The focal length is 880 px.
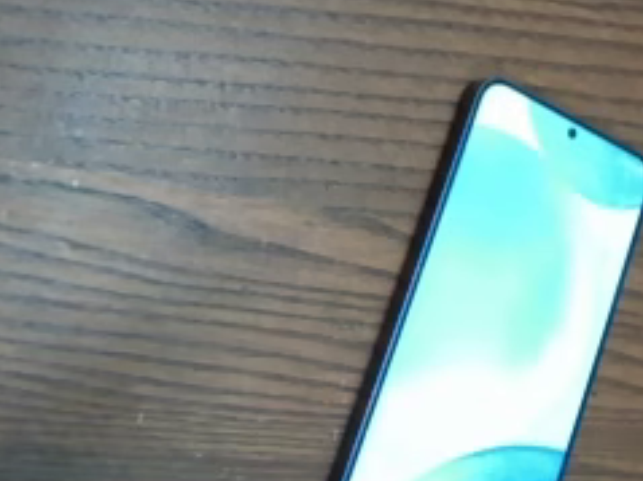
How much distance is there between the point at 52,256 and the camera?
223 millimetres

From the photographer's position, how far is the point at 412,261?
269mm

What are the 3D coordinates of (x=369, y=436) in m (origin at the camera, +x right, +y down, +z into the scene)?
(0.014, 0.057, 0.257)

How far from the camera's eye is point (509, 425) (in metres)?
0.276

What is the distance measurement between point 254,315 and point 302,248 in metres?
0.024

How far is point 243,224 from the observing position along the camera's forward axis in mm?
245

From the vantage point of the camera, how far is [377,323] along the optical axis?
0.867 ft

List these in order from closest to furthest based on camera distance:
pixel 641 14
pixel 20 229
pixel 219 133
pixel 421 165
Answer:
1. pixel 20 229
2. pixel 219 133
3. pixel 421 165
4. pixel 641 14

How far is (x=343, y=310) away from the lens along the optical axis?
0.259 metres

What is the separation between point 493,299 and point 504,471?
53mm

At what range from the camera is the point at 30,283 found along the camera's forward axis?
8.70 inches

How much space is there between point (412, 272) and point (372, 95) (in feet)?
0.178

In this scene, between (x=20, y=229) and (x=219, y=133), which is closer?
(x=20, y=229)

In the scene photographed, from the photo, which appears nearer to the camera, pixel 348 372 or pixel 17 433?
pixel 17 433

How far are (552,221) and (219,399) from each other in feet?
0.389

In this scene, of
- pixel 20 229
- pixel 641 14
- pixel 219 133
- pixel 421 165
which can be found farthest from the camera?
pixel 641 14

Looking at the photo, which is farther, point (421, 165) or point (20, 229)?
point (421, 165)

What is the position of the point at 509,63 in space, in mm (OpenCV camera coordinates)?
(60, -57, 283)

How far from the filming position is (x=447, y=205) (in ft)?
0.868

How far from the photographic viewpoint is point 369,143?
0.859 feet

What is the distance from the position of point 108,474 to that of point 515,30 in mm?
183

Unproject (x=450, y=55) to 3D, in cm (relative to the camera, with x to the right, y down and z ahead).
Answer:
(4.0, -5.8, 27.3)

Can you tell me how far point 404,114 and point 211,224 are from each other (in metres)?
0.070
